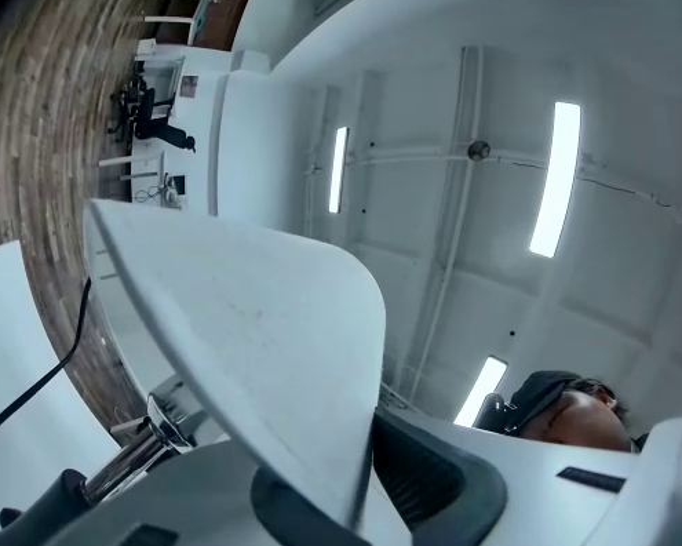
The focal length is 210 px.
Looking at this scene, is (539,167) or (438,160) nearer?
(539,167)

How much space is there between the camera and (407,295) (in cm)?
297.1

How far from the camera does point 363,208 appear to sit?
11.476ft

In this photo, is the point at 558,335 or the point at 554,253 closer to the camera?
the point at 554,253

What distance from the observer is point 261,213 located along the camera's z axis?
3.82 meters

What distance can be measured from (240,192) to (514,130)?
4031 millimetres

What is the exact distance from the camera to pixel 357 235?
3.65 meters

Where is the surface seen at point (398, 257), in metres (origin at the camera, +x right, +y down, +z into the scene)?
(0.849, -0.247, 3.023)

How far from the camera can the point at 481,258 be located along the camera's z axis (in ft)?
7.08

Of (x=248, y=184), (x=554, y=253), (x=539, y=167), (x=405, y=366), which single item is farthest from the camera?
(x=248, y=184)

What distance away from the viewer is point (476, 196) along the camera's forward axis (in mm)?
2129

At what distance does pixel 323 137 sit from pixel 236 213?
208.6cm

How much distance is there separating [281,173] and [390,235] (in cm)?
237.5

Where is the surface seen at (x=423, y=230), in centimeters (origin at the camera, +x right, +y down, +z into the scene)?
(109.5, -58.9, 267.6)

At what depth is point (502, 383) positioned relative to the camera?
1987 millimetres

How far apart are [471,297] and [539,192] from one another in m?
1.44

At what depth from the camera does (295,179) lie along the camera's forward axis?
157.42 inches

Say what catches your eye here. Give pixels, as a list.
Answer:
- lampshade (258, 323)
